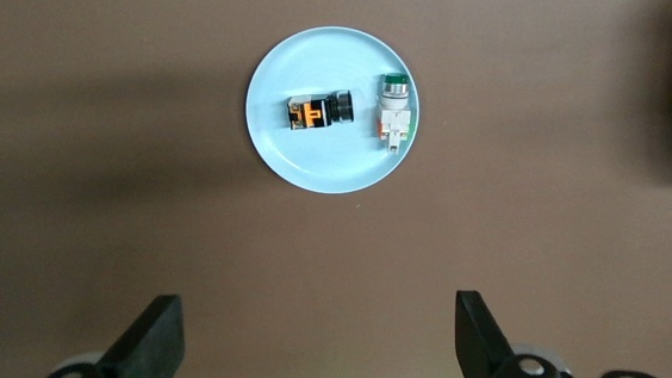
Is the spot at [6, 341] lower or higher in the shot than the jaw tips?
lower
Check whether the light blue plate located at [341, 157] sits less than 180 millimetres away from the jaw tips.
no
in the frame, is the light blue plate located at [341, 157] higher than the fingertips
yes
